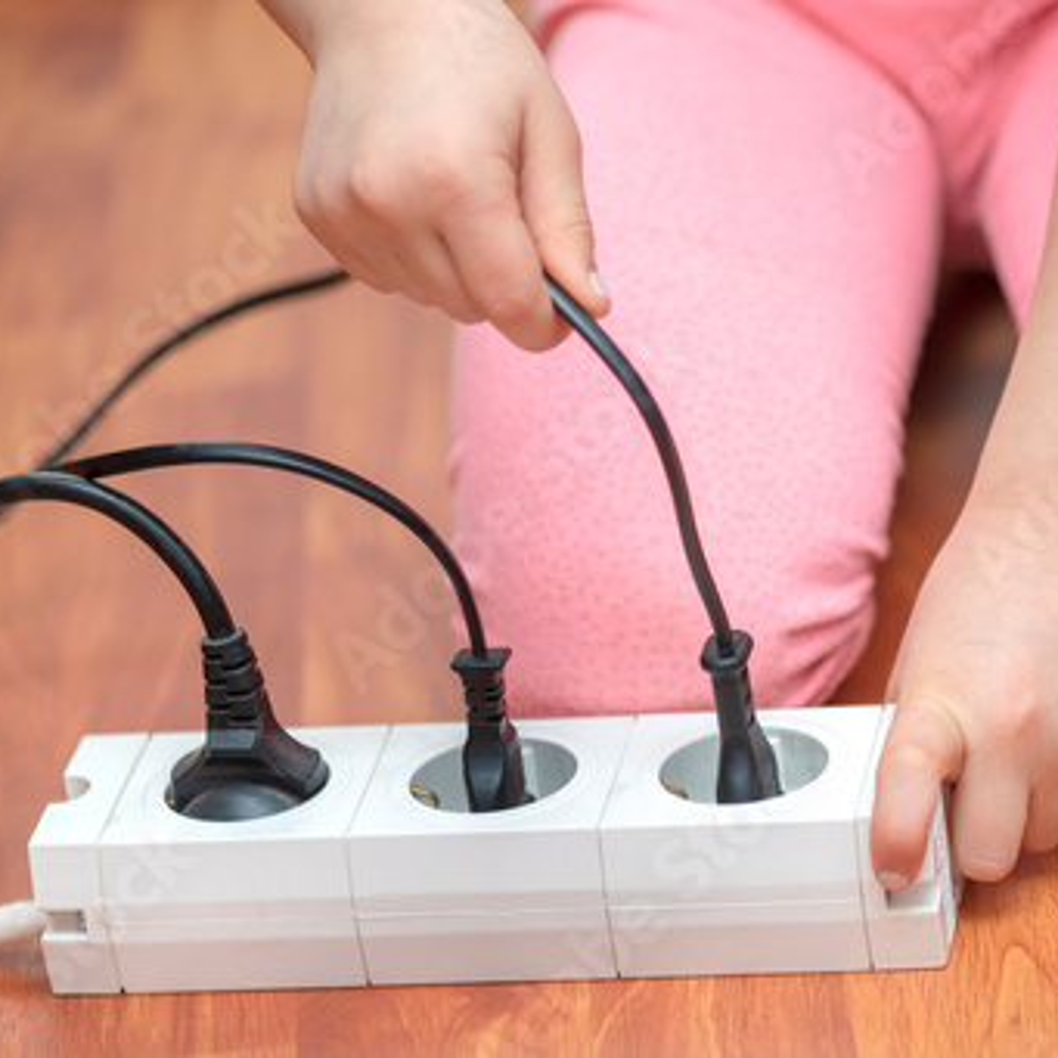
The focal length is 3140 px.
Q: Which is closer: the black plug @ (243,746), the spot at pixel (795,144)?
A. the spot at pixel (795,144)
B. the black plug @ (243,746)
A: B
Q: the depth at the white power strip?
A. 51 inches
B. 28 inches
A: B
Q: Which is at less depth: the spot at pixel (916,715) or the spot at pixel (892,32)?
A. the spot at pixel (892,32)
B. the spot at pixel (916,715)
A: B
Q: Estimate the distance from the camera to the spot at pixel (805,243).
A. 64 inches
B. 34 inches
A: B
